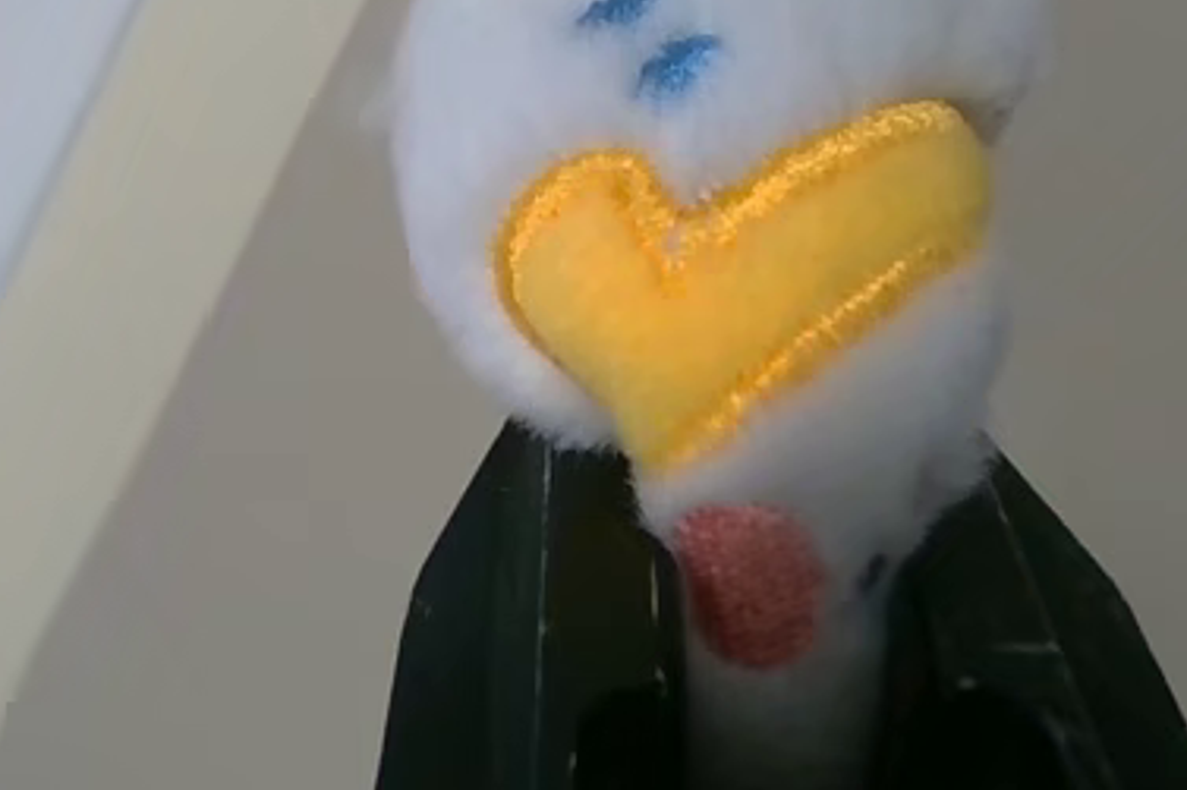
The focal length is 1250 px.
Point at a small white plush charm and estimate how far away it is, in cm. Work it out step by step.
Position in the image: (713, 77)
Endpoints: (429, 303), (991, 374)
Apparent size = √((991 - 429)² + (374 - 303)²) = 566 px
Physical size ≈ 3.1 cm
Depth = focal length × physical size / apparent size = 1250 × 3.1 / 566 = 6.8 cm
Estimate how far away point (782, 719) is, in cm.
6.4
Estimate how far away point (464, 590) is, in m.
0.07
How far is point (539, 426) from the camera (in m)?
0.07
